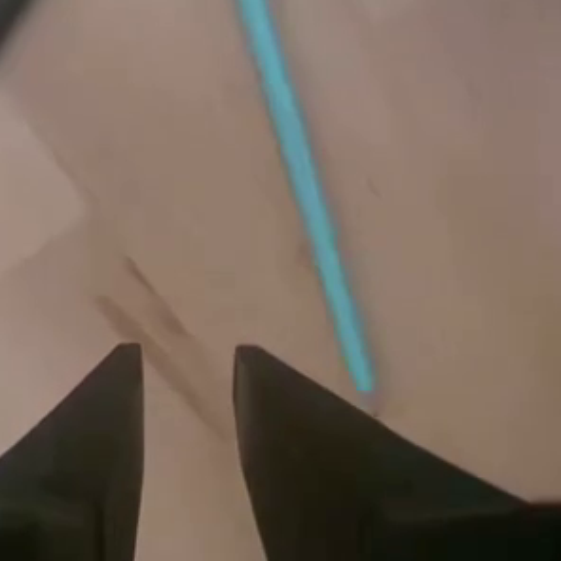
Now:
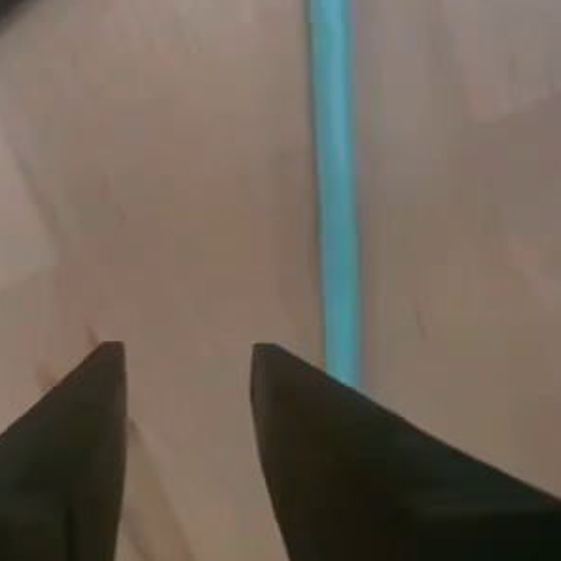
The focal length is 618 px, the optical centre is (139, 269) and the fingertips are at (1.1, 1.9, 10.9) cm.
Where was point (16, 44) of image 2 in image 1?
[20, 53]
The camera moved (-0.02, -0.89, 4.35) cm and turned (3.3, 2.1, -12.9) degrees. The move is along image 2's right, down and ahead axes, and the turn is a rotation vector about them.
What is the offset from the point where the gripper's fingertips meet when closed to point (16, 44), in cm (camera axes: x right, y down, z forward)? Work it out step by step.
Same point in image 1: (20, 53)
Lens distortion: small
Without the rotation = (20, 53) rotated by (-3.3, -2.1, 12.9) degrees = (46, 68)
Shift in x = 46 - 16 = 30 px
Pixels from centre = 46 - 139 = -93 px
Depth = (focal length * move right - pixels from centre * move ahead) / shift = (618 * (-0.02) - (-93) * 4.35) / 30 = (-12.36 - (-404.55)) / 30 = 392.19 / 30 = 13.1 cm
Right of the camera = (x - centre x) * depth / focal length = (16 - 139) * 13.1 / 618 = -2.6 cm
Down from the camera = (y - centre y) * depth / focal length = (44 - 269) * 13.1 / 618 = -4.8 cm
Offset = (right, down, depth) - fingertips = (-2.6, -4.8, 13.1) - (1.1, 1.9, 10.9) = (-3.7, -6.7, 2.2) cm
Between the fingers? no
